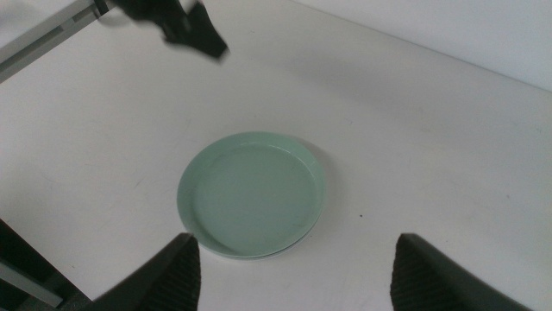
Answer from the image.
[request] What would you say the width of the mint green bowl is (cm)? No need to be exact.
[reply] 18 cm
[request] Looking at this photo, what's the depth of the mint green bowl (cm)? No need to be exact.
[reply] 51 cm
